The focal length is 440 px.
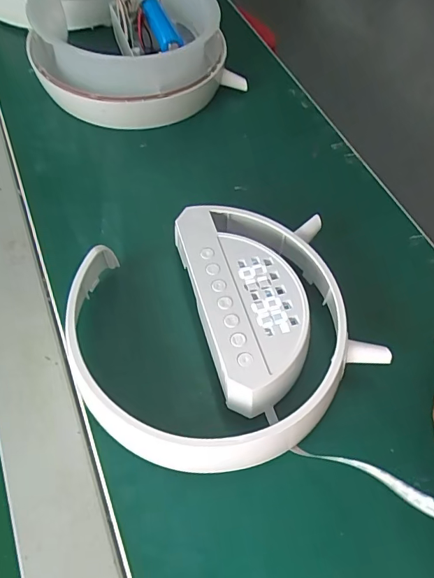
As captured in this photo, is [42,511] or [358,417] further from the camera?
[358,417]

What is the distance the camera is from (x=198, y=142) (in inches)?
14.40

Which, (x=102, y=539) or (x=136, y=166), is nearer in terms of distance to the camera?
(x=102, y=539)

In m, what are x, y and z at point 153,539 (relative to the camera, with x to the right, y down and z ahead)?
(-0.029, 0.116, 0.200)

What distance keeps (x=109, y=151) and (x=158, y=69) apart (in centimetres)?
7.1

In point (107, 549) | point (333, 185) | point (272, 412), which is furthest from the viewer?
point (333, 185)

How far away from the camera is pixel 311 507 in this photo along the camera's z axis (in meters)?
0.20

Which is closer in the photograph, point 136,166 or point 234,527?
point 234,527

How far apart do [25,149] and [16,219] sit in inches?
2.92

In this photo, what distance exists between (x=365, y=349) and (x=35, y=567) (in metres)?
0.19

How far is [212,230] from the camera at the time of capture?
0.862 ft

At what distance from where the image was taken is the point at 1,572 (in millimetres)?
199

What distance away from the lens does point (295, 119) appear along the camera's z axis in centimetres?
37.6

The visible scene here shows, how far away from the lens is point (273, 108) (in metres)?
0.38

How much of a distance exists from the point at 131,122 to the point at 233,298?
0.19m

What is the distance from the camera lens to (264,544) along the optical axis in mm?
198

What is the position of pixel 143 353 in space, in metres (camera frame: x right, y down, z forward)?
(-0.041, 0.037, 0.250)

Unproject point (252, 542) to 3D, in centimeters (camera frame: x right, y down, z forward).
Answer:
(1.6, 11.6, 19.8)

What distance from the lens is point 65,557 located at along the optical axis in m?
0.19

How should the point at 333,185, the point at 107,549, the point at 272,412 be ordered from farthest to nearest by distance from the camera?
the point at 333,185
the point at 272,412
the point at 107,549

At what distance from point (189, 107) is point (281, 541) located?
0.31 m

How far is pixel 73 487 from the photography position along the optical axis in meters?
0.21

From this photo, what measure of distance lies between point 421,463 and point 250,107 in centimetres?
30.1
